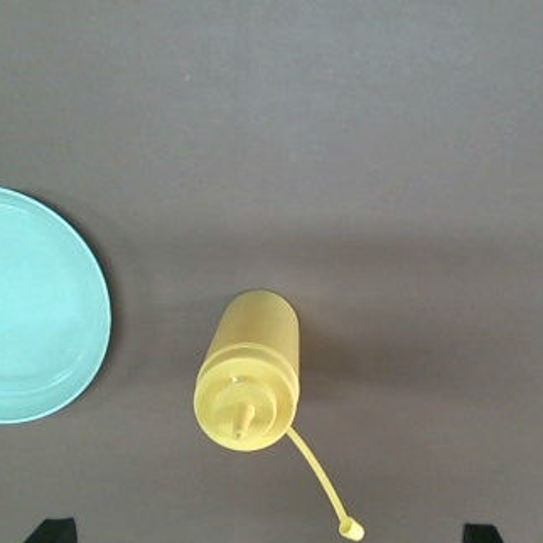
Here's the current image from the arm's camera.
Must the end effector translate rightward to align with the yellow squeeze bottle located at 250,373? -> no
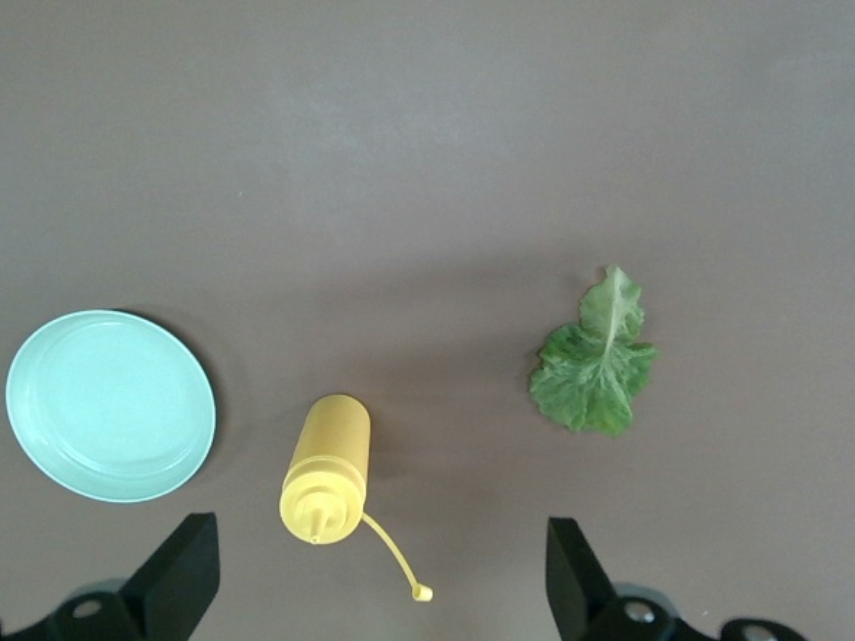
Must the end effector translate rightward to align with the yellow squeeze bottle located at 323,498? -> no
